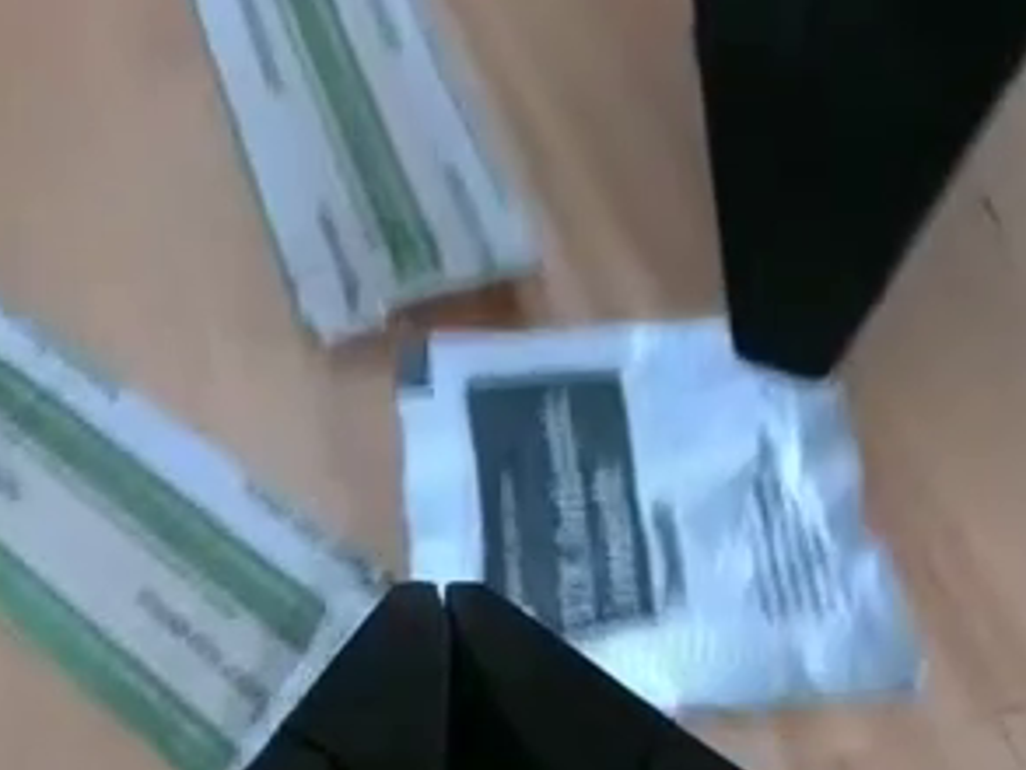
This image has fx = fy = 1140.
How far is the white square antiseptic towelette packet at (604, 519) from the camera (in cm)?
13.6
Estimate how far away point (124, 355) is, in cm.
16.6
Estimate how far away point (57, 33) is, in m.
0.200
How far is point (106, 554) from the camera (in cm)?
15.0
